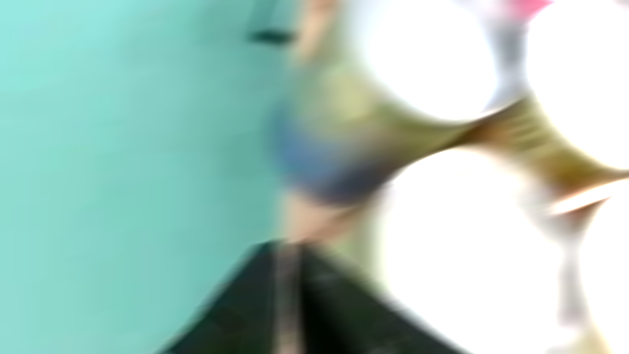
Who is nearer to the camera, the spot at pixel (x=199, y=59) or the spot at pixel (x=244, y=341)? the spot at pixel (x=244, y=341)
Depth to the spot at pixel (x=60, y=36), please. roughly 39.2 cm
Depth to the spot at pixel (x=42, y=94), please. roughly 37.2 cm
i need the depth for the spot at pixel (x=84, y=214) roughly 35.3 cm
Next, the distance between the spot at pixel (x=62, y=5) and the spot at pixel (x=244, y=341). roughly 41.9 cm
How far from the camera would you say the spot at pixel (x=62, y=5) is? roughly 40.1 cm
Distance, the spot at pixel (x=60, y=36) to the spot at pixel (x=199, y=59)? roughly 11.0 cm
